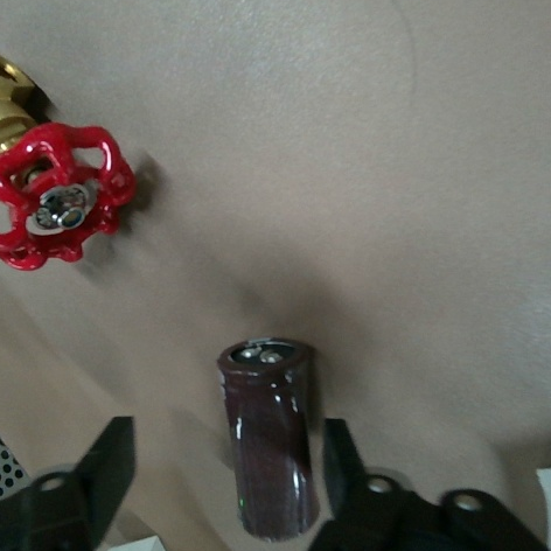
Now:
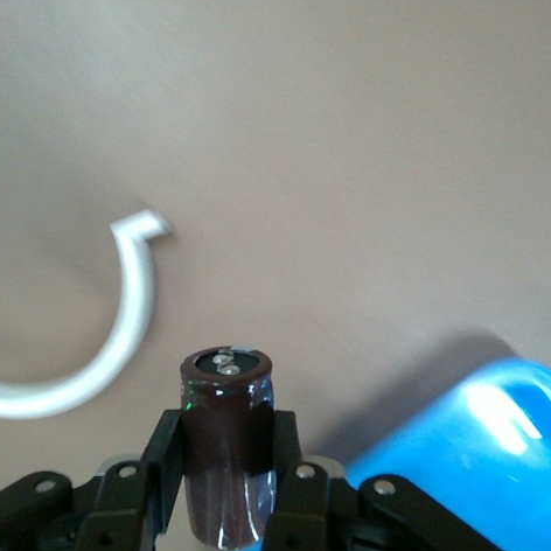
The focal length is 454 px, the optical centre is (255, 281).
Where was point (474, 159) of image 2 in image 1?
out of view
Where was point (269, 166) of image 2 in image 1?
out of view
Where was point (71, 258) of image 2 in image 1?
hidden
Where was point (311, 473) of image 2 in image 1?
on the gripper
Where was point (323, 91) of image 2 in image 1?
out of view
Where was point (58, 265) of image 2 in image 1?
hidden
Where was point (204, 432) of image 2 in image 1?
moved
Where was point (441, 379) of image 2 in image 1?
out of view
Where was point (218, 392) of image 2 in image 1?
moved
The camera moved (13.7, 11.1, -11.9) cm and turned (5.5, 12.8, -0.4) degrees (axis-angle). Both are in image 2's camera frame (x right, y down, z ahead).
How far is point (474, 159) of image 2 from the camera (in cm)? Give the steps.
Same point in image 1: out of view, so can't triangulate
Depth ≈ 27.8 cm
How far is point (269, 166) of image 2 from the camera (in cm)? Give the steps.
Same point in image 1: out of view, so can't triangulate
Depth ≈ 27.8 cm
